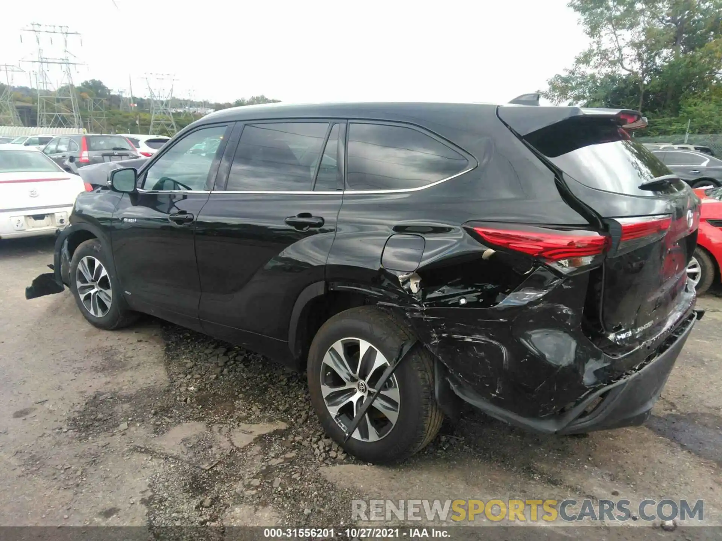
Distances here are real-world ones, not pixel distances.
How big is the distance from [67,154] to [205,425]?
40.9ft

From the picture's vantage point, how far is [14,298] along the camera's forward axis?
539 centimetres

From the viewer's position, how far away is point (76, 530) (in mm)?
2293

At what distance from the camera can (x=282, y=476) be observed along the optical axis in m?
2.65

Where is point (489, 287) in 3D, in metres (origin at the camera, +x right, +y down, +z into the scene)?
(0.55, 0.07, 2.22)

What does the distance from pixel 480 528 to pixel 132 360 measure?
9.42 feet

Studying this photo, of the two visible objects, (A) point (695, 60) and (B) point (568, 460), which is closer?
(B) point (568, 460)

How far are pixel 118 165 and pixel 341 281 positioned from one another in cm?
783

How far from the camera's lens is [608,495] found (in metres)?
2.51

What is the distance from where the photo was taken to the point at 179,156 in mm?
3775

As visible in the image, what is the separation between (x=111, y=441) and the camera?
294 cm

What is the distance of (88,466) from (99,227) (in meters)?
2.16

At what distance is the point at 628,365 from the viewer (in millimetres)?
2307

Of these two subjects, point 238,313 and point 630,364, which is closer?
point 630,364

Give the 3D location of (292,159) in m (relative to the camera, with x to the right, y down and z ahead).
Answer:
(-0.41, -0.67, 3.09)

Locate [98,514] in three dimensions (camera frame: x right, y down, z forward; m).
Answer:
(-1.22, 1.13, 2.39)

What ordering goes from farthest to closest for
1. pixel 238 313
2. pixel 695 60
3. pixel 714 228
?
pixel 695 60, pixel 714 228, pixel 238 313

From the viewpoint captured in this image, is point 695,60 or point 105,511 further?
point 695,60

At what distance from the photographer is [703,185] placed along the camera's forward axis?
11180mm

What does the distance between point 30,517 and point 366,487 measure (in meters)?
1.56

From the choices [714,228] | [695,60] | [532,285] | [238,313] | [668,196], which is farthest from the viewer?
[695,60]

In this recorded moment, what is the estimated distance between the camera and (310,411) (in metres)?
3.27

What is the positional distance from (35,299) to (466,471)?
4793 millimetres
